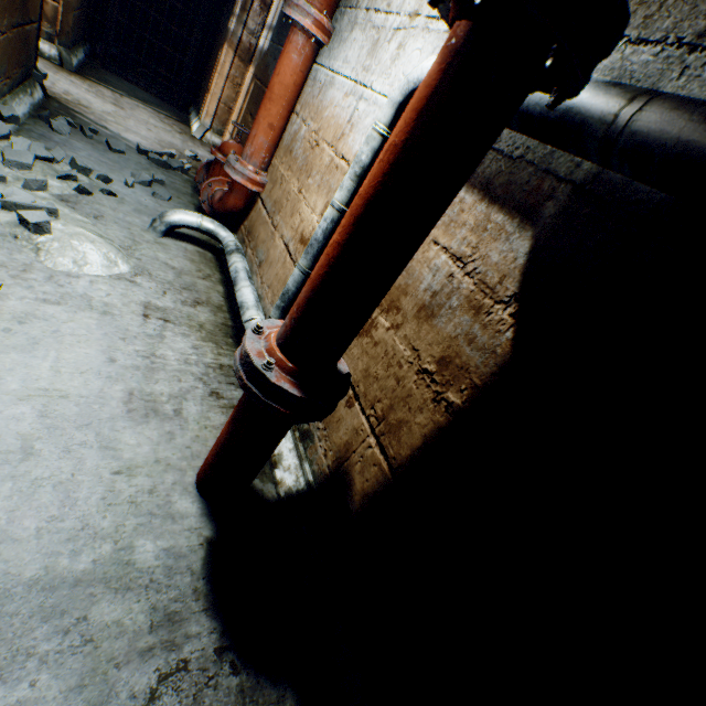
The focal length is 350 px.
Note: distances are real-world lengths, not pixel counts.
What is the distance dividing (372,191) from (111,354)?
1547 mm

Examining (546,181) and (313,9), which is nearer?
(546,181)

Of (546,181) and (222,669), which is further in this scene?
(222,669)

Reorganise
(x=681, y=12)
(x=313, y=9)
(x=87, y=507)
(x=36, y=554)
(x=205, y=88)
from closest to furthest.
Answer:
1. (x=681, y=12)
2. (x=36, y=554)
3. (x=87, y=507)
4. (x=313, y=9)
5. (x=205, y=88)

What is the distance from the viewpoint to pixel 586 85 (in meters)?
0.74

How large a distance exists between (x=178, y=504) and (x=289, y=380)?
771 millimetres

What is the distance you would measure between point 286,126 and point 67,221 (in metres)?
1.61

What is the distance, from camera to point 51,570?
104cm

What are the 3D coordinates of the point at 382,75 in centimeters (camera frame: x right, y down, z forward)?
(15, -138, 175)

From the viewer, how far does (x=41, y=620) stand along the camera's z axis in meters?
0.96

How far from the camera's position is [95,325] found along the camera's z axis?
179 centimetres

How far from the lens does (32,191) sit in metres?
2.30

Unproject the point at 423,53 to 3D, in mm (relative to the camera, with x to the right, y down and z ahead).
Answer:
(303, -1298, 1529)

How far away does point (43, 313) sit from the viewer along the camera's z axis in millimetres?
1682

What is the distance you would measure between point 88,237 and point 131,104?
439cm

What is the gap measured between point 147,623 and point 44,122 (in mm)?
4142

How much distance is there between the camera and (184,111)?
634cm

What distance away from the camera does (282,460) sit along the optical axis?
1707 millimetres

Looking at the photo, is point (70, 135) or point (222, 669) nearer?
point (222, 669)

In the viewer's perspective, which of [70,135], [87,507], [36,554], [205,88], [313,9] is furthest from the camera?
[205,88]

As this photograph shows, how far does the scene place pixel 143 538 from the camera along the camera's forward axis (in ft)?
4.03

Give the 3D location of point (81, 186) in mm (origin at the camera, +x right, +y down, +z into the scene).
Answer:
(-1969, -1202, 2557)

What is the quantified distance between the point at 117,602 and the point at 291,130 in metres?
2.82
